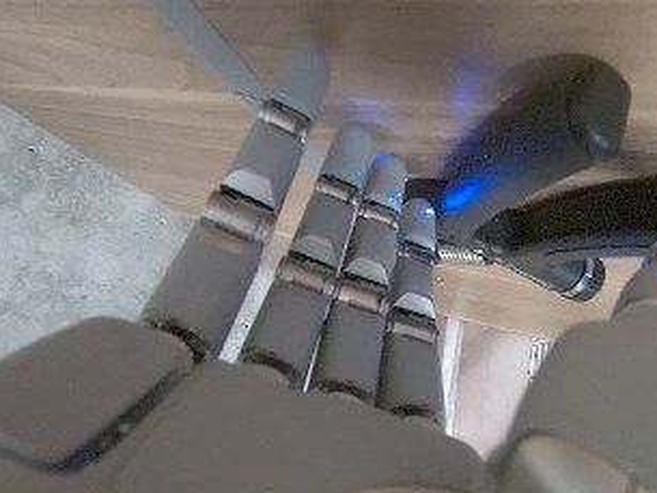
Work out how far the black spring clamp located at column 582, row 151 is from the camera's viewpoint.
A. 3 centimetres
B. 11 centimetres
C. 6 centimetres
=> B
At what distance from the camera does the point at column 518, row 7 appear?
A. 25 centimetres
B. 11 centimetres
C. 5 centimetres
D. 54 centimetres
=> B
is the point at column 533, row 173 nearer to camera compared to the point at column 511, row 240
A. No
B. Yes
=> B
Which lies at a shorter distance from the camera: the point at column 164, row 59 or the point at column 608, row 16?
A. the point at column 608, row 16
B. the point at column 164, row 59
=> A
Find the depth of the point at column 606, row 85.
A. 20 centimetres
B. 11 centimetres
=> B
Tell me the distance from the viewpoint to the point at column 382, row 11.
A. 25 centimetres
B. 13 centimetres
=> B
